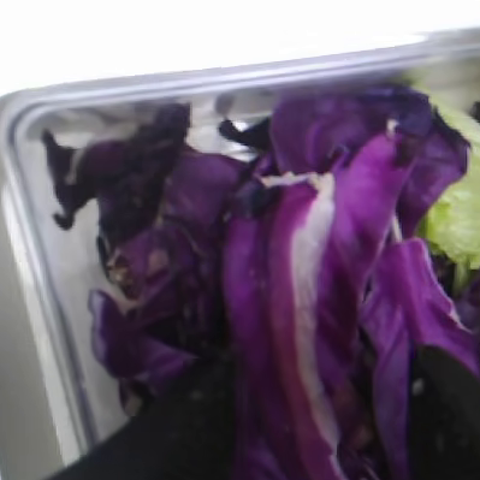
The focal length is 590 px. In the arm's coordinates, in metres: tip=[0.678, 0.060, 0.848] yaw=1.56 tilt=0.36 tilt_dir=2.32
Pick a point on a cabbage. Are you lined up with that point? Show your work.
Cabbage: pixel (318, 319)
Going straight down, the gripper lands at: (308, 370)
Gap right in the image ≈ 0.003 m
Gap up in the image ≈ 0.011 m
Image right, in the arm's axes = (cos(yaw), sin(yaw)) = (cos(1.56), sin(1.56)) = (0.011, 1.000)
Image up, in the arm's axes = (-sin(yaw), cos(yaw)) = (-1.000, 0.011)
Move = gap right * image right + gap up * image up = 0.003 * (0.011, 1.000) + 0.011 * (-1.000, 0.011) = (-0.011, 0.003) m
Target = tip + move = (0.678, 0.060) + (-0.011, 0.003) = (0.667, 0.063) m
Length of the move = sqrt((-0.011)^2 + 0.003^2) = 0.011 m
Lined up (within 0.02 m)? 0.011 < 0.02, so yes
